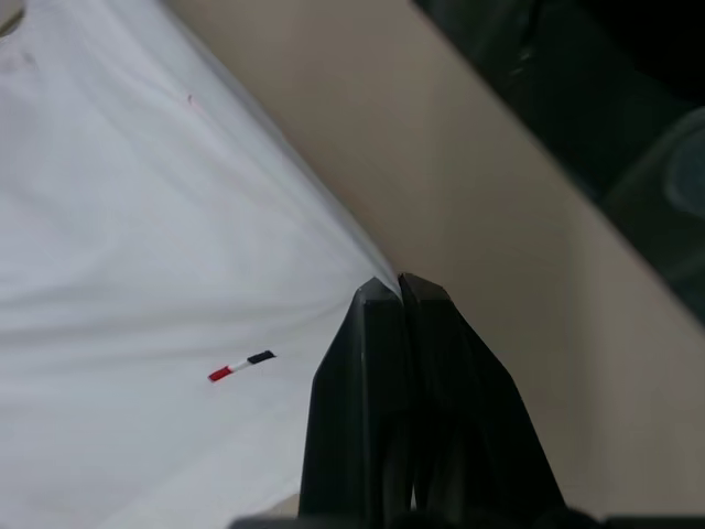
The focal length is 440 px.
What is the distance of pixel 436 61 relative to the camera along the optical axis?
0.169 meters

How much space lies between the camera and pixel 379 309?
76mm

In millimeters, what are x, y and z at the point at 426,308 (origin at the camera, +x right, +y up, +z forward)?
(14, -8, 75)

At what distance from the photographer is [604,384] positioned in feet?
0.426

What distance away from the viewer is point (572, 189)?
0.146m

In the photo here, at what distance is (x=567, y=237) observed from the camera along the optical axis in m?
0.143

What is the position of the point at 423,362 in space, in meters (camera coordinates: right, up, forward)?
(0.011, -0.015, 0.065)

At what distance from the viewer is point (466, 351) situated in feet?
0.224

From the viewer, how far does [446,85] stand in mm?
166

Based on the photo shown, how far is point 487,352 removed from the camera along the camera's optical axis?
70mm

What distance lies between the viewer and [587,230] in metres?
0.141
